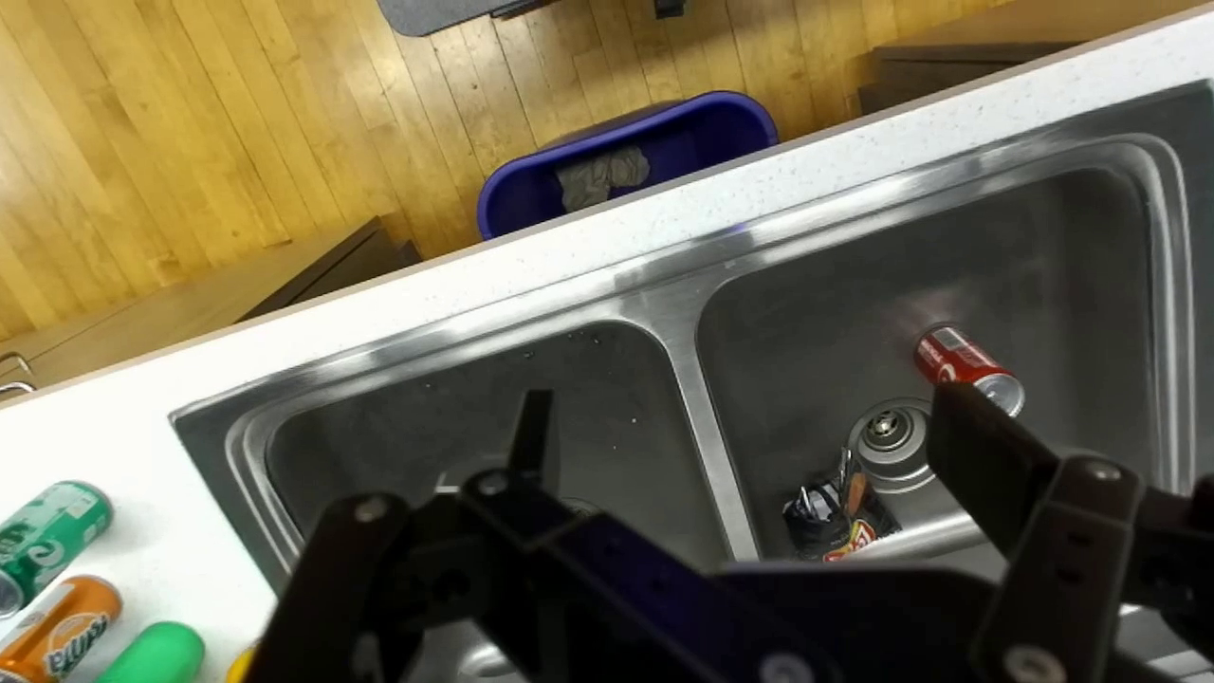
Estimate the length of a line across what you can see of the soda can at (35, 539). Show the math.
Physical size ≈ 5.6 cm
Edge pixels: (12, 516), (64, 568)
Apparent size = √((64 - 12)² + (568 - 516)²) = 74 px
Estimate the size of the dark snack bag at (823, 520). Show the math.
Physical size ≈ 9.8 cm
Edge pixels: (792, 541), (871, 489)
Apparent size = √((871 - 792)² + (541 - 489)²) = 95 px
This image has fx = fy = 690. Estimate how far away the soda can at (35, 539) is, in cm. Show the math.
Depth = focal length · physical size / apparent size = 690 · 5.6 / 74 = 52.2 cm
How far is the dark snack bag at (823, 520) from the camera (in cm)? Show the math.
Depth = focal length · physical size / apparent size = 690 · 9.8 / 95 = 71.2 cm
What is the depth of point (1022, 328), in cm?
69.1
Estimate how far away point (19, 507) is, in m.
0.590
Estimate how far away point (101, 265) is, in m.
1.384
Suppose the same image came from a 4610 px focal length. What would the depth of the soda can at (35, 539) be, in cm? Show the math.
Depth = focal length · physical size / apparent size = 4610 · 5.6 / 74 = 348.9 cm
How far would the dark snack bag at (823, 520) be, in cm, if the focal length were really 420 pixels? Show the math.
Depth = focal length · physical size / apparent size = 420 · 9.8 / 95 = 43.3 cm
